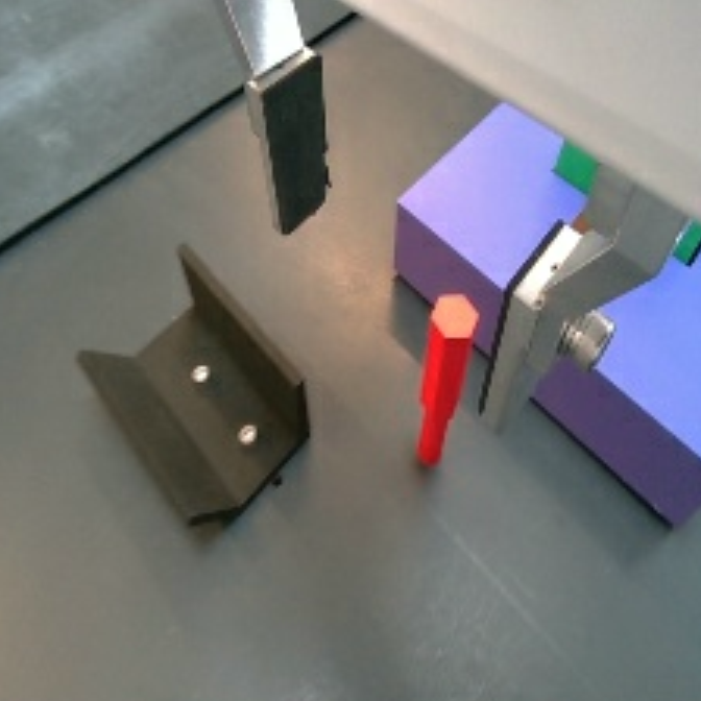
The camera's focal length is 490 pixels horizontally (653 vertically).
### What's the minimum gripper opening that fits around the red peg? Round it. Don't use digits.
two centimetres

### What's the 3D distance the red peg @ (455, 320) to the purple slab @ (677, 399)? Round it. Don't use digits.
fourteen centimetres

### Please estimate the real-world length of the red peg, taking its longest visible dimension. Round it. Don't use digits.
nine centimetres

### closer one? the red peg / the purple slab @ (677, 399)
the red peg

